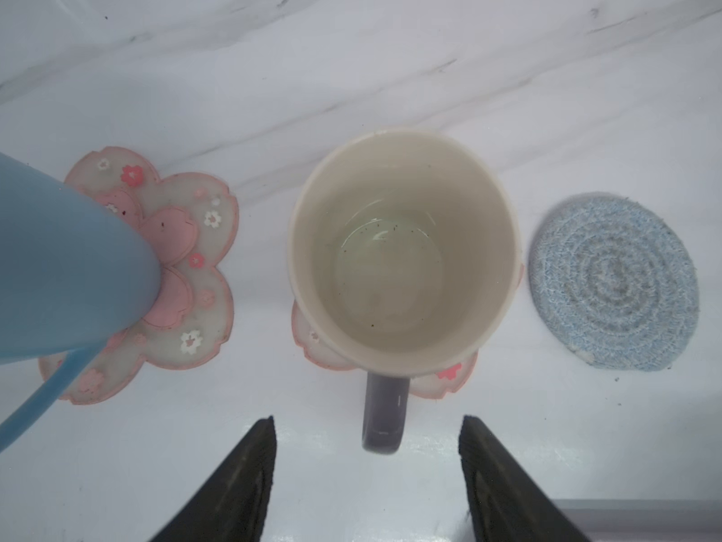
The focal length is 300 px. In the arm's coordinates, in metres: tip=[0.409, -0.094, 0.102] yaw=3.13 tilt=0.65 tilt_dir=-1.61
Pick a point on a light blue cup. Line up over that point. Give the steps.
Light blue cup: pixel (50, 273)
Where the gripper would land: (369, 416)
Offset right in the picture ≈ -0.123 m
Offset up in the picture ≈ 0.051 m
Picture right, in the arm's axes = (cos(yaw), sin(yaw)) = (cos(3.13), sin(3.13)) = (-1.000, 0.012)
Picture up, in the arm's axes = (-sin(yaw), cos(yaw)) = (-0.012, -1.000)
Move = offset right × picture right + offset up × picture up = -0.123 × (-1.000, 0.012) + 0.051 × (-0.012, -1.000) = (0.122, -0.052) m
Goal = tip + move = (0.409, -0.094) + (0.122, -0.052) = (0.531, -0.146) m
Distance to move = √(0.122² + (-0.052)²) = 0.133 m
Lined up already (within 0.02 m)? 0.133 ≥ 0.02, so no
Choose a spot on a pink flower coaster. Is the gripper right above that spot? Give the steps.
Pink flower coaster: pixel (182, 209)
Where the gripper would land: (369, 416)
Offset right in the picture ≈ -0.123 m
Offset up in the picture ≈ 0.104 m
Picture right, in the arm's axes = (cos(yaw), sin(yaw)) = (cos(3.13), sin(3.13)) = (-1.000, 0.012)
Picture up, in the arm's axes = (-sin(yaw), cos(yaw)) = (-0.012, -1.000)
Move = offset right × picture right + offset up × picture up = -0.123 × (-1.000, 0.012) + 0.104 × (-0.012, -1.000) = (0.122, -0.105) m
Goal = tip + move = (0.409, -0.094) + (0.122, -0.105) = (0.531, -0.199) m
Distance to move = √(0.122² + (-0.105)²) = 0.161 m
Lined up (within 0.02 m)? 0.161 ≥ 0.02, so no
